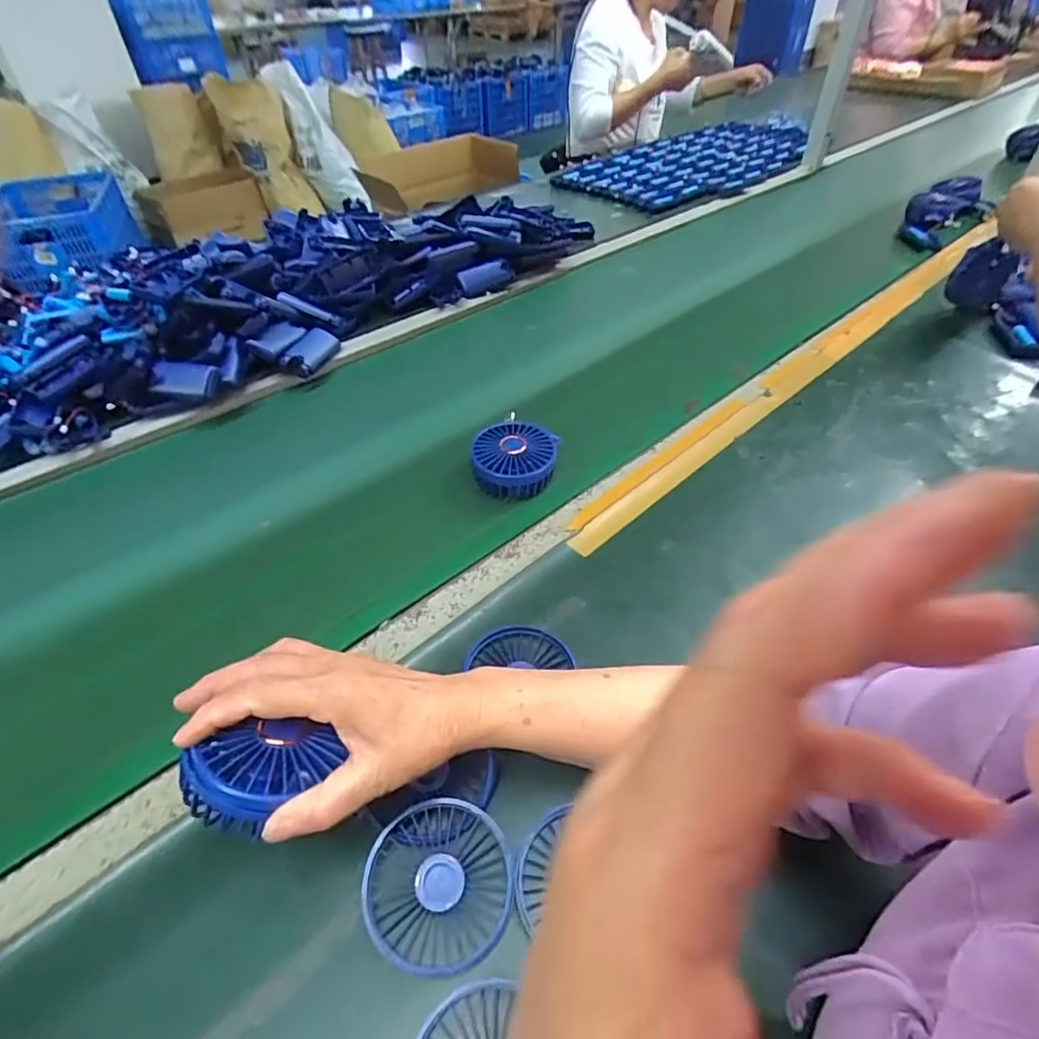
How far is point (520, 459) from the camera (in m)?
0.575
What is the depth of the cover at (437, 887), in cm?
34.6
